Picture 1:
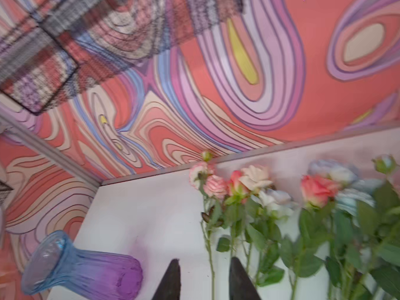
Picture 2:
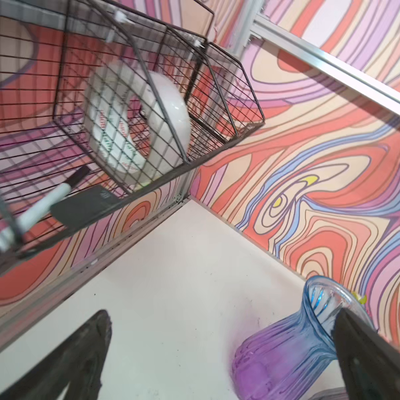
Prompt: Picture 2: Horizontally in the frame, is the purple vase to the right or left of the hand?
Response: right

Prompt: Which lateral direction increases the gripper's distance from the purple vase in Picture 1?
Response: right

